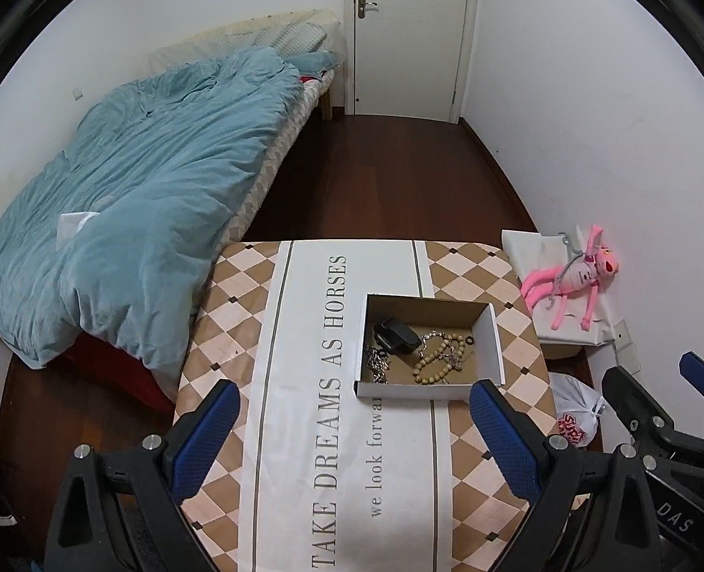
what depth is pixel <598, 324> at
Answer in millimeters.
Around 666 mm.

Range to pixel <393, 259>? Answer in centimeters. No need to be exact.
Around 50 cm.

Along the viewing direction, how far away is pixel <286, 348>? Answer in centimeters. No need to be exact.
Around 40 cm.

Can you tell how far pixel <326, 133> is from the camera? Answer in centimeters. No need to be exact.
Around 179 cm.

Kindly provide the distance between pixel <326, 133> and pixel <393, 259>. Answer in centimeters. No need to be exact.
Around 166 cm.

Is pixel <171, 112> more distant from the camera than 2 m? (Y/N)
N.

